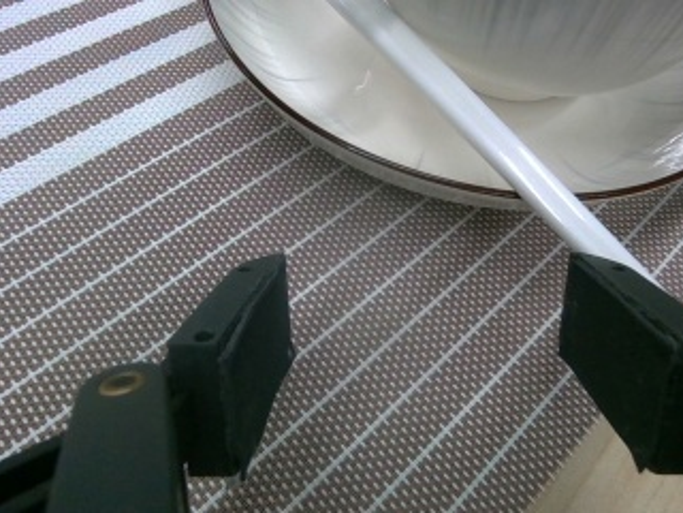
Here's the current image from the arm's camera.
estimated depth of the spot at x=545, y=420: 11.4 cm
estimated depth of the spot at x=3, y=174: 14.4 cm
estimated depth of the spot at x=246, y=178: 14.5 cm
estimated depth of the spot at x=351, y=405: 11.5 cm
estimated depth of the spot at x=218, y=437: 7.0 cm
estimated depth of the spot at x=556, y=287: 13.1 cm
